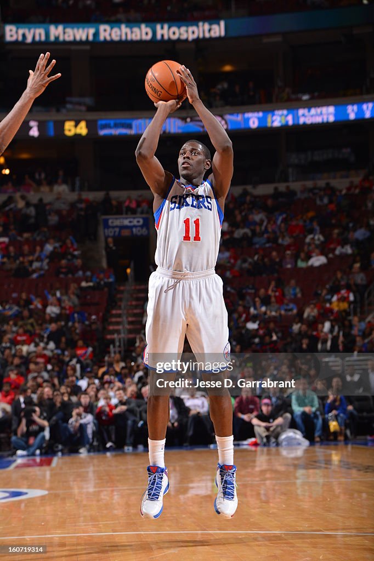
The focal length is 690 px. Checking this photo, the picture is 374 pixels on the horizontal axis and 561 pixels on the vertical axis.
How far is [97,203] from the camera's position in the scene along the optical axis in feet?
75.7

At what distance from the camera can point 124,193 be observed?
24469 millimetres

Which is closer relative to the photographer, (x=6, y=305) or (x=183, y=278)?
(x=183, y=278)

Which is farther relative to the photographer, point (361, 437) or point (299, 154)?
point (299, 154)

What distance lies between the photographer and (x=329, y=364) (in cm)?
1373

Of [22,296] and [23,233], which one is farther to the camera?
[23,233]

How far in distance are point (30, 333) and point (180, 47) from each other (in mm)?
14063

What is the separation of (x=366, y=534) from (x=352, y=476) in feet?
9.85

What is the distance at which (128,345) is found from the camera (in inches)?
703

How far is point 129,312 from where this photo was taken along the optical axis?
19.4 m

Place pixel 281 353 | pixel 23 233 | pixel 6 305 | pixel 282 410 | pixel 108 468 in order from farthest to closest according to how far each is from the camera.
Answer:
pixel 23 233
pixel 6 305
pixel 281 353
pixel 282 410
pixel 108 468

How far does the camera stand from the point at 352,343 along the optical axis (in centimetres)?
1463

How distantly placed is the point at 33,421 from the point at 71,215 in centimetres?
1152

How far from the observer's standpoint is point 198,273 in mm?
5203

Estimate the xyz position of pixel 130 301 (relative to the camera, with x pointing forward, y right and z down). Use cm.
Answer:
(2033, -165, 62)

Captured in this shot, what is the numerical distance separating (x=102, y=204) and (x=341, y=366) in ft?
38.4

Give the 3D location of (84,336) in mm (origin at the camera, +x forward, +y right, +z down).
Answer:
(16969, -2515, 1375)

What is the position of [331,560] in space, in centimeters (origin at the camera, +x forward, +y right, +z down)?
(485, 101, 196)

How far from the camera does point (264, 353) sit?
14.7m

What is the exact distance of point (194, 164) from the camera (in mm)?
5234

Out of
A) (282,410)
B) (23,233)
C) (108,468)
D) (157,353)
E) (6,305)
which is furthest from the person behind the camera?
(23,233)

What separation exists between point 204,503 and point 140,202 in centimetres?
1739

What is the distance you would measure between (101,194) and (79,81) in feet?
16.3
